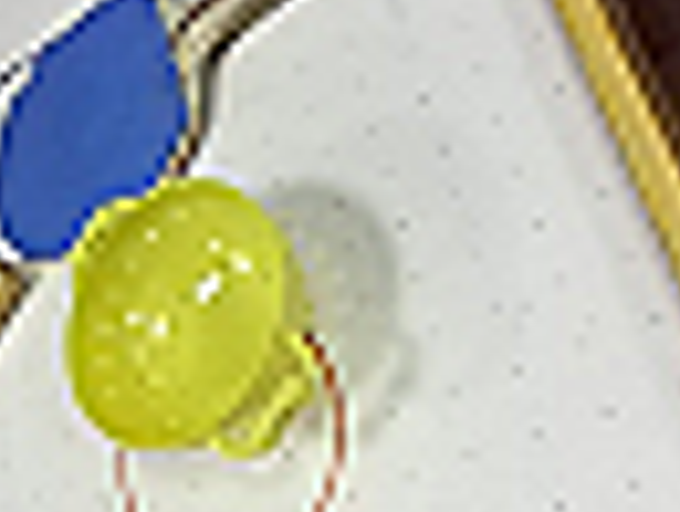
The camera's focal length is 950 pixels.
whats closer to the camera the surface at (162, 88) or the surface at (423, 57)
The surface at (423, 57)
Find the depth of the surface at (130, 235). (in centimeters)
43.3 centimeters
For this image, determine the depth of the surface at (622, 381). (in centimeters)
33.4 centimeters
